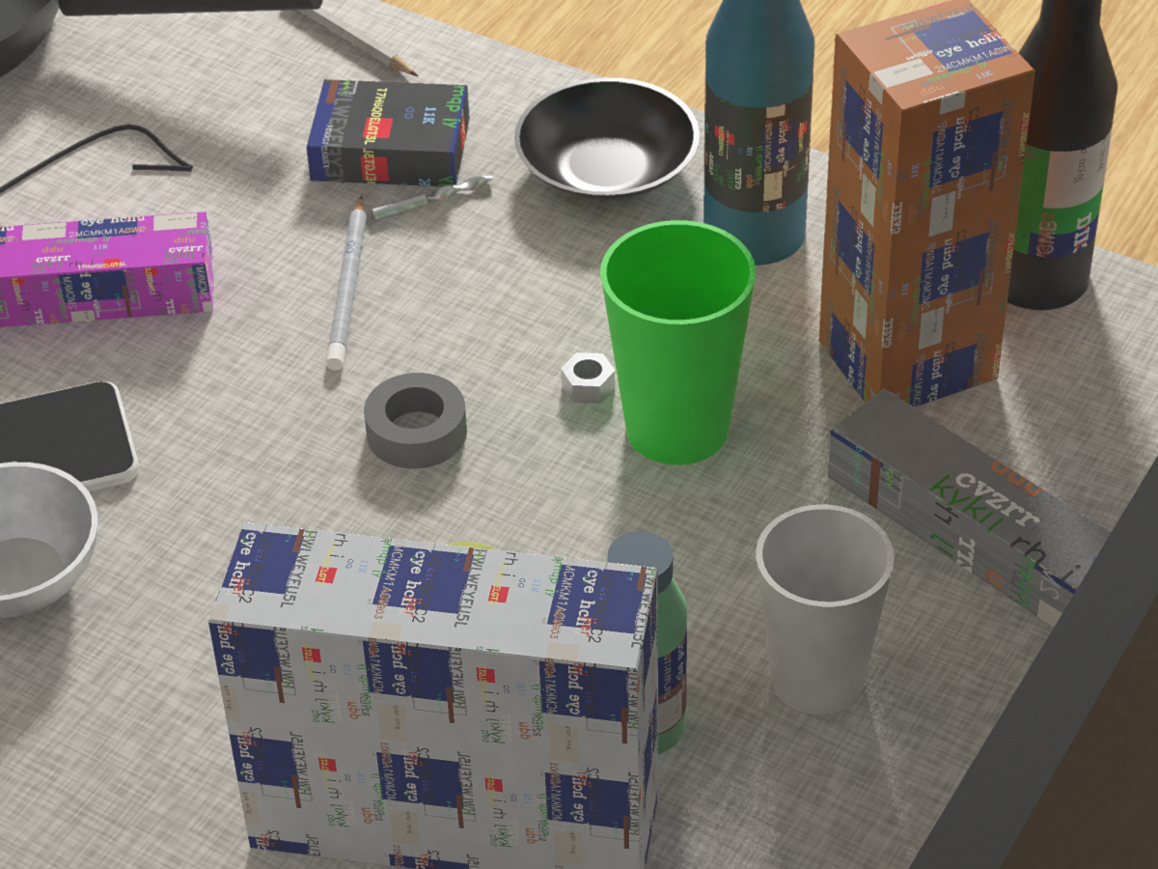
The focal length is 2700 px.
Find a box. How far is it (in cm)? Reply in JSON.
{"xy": [439, 702], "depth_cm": 117.0}
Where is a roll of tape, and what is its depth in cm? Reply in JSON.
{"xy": [420, 440], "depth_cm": 143.5}
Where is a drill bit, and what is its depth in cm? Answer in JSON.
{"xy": [425, 199], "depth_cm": 159.4}
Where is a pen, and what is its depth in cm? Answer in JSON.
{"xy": [346, 288], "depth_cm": 153.6}
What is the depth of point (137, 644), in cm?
136.4
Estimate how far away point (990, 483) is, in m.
1.377
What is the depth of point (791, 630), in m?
1.274
